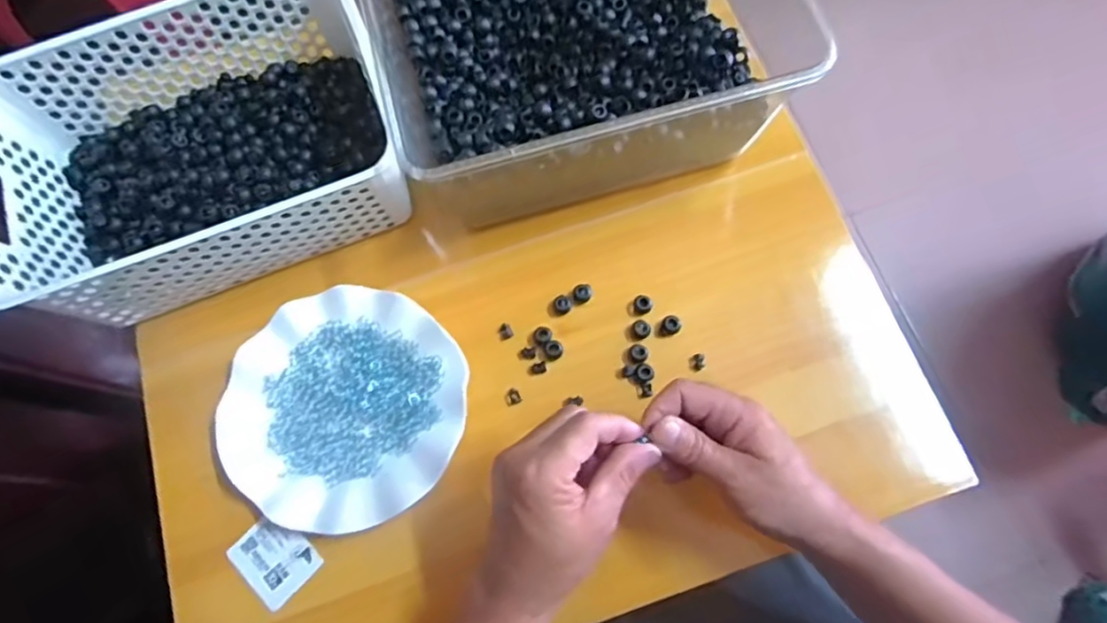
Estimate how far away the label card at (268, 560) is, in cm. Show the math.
Opposite edges: (247, 530), (300, 587)
Physical span ≈ 5.9 cm
Span in pixels = √((300 − 247)² + (587 − 530)²) = 78 px
Focal length ≈ 610 px
Depth = focal length × physical span ÷ span in pixels = 610 × 5.9 ÷ 78 = 46.1 cm
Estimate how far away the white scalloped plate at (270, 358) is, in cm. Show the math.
Opposite edges: (214, 412), (466, 412)
Physical span ≈ 19.8 cm
Span in pixels = 466 − 214 = 252 px
Depth = focal length × physical span ÷ span in pixels = 610 × 19.8 ÷ 252 = 47.9 cm
